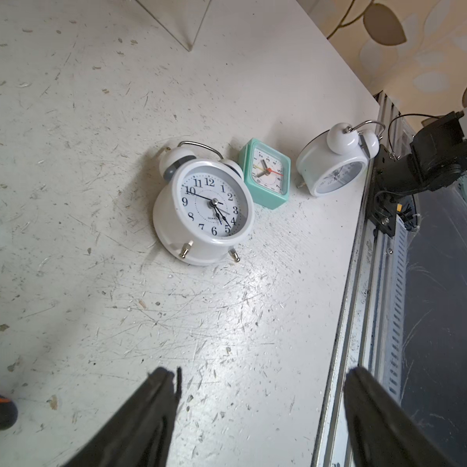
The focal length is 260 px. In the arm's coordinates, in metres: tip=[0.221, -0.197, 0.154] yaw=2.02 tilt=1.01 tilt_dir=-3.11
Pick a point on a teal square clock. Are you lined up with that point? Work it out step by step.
Teal square clock: at (266, 166)
Where the gripper would land if lowered straight down: (163, 368)
Offset right in the picture ≈ 0.084 m
Offset up in the picture ≈ 0.200 m
Picture right, in the arm's axes = (cos(yaw), sin(yaw)) = (cos(2.02), sin(2.02)) = (-0.434, 0.901)
Picture up, in the arm's axes = (-sin(yaw), cos(yaw)) = (-0.901, -0.434)
Move = offset right × picture right + offset up × picture up = 0.084 × (-0.434, 0.901) + 0.200 × (-0.901, -0.434) = (-0.217, -0.011) m
New position = tip + move = (0.221, -0.197) + (-0.217, -0.011) = (0.004, -0.208) m
Length of the move = √((-0.217)² + (-0.011)²) = 0.217 m
Lined up (within 0.02 m)? 0.217 ≥ 0.02, so no
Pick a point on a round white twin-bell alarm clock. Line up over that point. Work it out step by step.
Round white twin-bell alarm clock: at (336, 154)
Where the gripper would land if lowered straight down: (163, 368)
Offset right in the picture ≈ 0.150 m
Offset up in the picture ≈ 0.210 m
Picture right, in the arm's axes = (cos(yaw), sin(yaw)) = (cos(2.02), sin(2.02)) = (-0.434, 0.901)
Picture up, in the arm's axes = (-sin(yaw), cos(yaw)) = (-0.901, -0.434)
Move = offset right × picture right + offset up × picture up = 0.150 × (-0.434, 0.901) + 0.210 × (-0.901, -0.434) = (-0.254, 0.044) m
New position = tip + move = (0.221, -0.197) + (-0.254, 0.044) = (-0.033, -0.153) m
Length of the move = √((-0.254)² + 0.044²) = 0.258 m
Lined up to begin with (within 0.02 m)? 0.258 ≥ 0.02, so no
